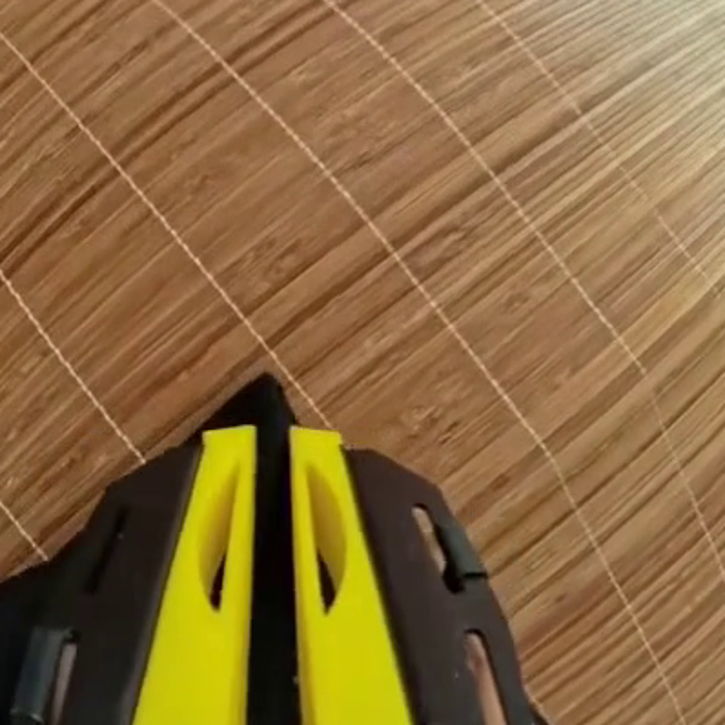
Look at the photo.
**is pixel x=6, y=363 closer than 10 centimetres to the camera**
No

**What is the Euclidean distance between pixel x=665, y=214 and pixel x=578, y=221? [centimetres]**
5.5 centimetres

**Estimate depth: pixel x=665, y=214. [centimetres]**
24.3 centimetres

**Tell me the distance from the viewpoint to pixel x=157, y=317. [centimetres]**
21.9 centimetres

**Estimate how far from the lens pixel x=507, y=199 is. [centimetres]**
23.5 centimetres

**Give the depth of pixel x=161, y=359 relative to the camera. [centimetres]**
21.9 centimetres

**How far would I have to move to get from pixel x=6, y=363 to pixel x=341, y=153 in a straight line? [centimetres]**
18.8 centimetres

